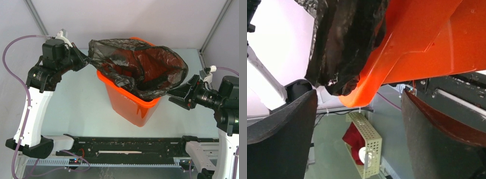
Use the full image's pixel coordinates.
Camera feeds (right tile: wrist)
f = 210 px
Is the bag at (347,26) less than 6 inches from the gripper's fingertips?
yes
